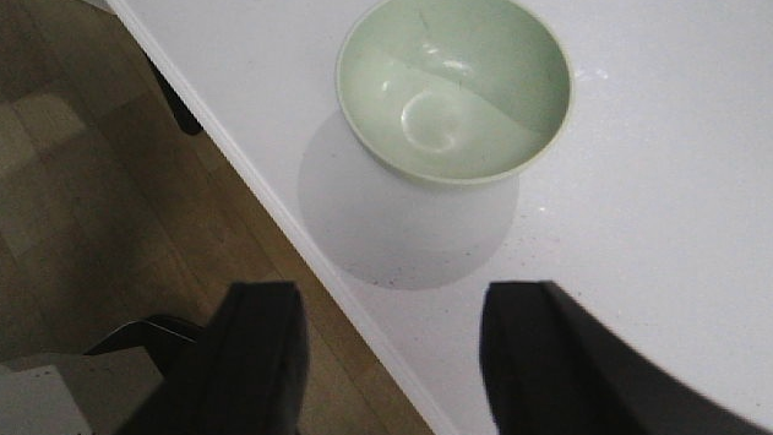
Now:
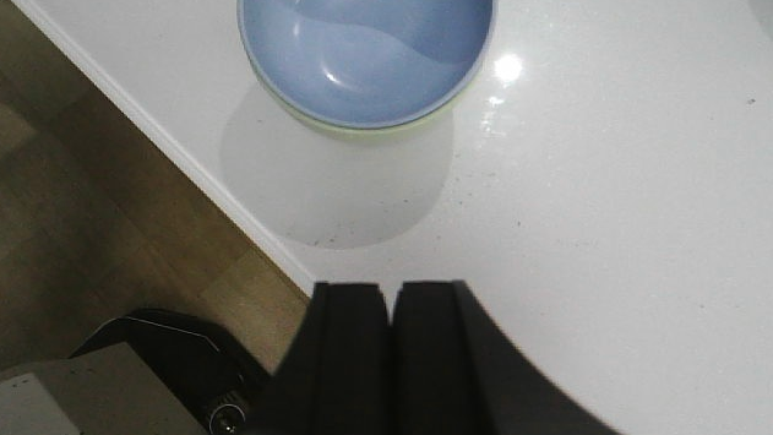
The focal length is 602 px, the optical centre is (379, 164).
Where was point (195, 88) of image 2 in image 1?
[276, 116]
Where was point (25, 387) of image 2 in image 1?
[46, 379]
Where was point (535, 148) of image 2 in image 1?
[602, 220]
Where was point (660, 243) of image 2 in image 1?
[720, 333]
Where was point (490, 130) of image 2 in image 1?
[556, 199]
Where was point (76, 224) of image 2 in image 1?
[110, 222]
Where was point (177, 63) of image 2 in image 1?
[261, 89]
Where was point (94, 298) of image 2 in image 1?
[116, 297]
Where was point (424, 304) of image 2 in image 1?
on the gripper
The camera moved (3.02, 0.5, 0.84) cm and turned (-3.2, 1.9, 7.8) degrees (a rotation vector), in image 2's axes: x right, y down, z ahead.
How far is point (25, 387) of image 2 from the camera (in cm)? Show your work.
Match in image 1: (46, 379)
Lens distortion: small
Corrected for the turn = (46, 379) rotated by (3.2, -1.9, -7.8) degrees = (57, 389)
Disparity in x = 57 − 25 = 32 px
Pixels from centre = 57 − 379 = -322 px
Depth = (focal length × move right − pixels from centre × move ahead) / disparity = (602 × 3.02 − (-322) × 0.84) / 32 = (1818.04 − (-270.48)) / 32 = 2088.52 / 32 = 65.3 cm
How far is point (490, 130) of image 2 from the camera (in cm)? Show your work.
Match in image 1: (556, 199)
Lens distortion: small
Corrected for the turn = (556, 199) rotated by (3.2, -1.9, -7.8) degrees = (535, 143)
Disparity in x = 535 − 490 = 45 px
Pixels from centre = 535 − 379 = 156 px
Depth = (focal length × move right − pixels from centre × move ahead) / disparity = (602 × 3.02 − 156 × 0.84) / 45 = (1818.04 − 131.04) / 45 = 1687 / 45 = 37.5 cm
